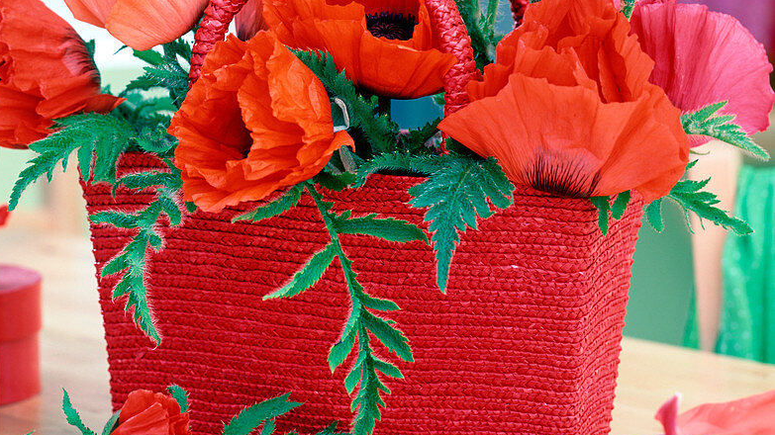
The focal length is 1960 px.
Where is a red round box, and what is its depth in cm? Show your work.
Position in the image: (12, 330)
Edge pixels: (7, 264), (16, 402)
Size in pixels = √((16 − 7)² + (402 − 264)²) = 138 px
True size ≈ 9.0 cm
Distance from the camera = focal length × true size / size in pixels = 1960 × 9.0 / 138 = 127.8 cm
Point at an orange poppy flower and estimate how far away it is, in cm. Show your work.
Position in the image: (573, 106)
Edge pixels: (497, 58), (683, 169)
Size in pixels = √((683 − 497)² + (169 − 58)²) = 217 px
True size ≈ 10.2 cm
Distance from the camera = focal length × true size / size in pixels = 1960 × 10.2 / 217 = 92.1 cm
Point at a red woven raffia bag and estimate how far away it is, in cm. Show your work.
Position in the image: (463, 339)
Edge pixels: (89, 182), (612, 378)
Size in pixels = √((612 − 89)² + (378 − 182)²) = 559 px
True size ≈ 29.6 cm
Distance from the camera = focal length × true size / size in pixels = 1960 × 29.6 / 559 = 103.8 cm
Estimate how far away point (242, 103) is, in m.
0.947
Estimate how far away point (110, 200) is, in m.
1.091
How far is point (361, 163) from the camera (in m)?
1.016
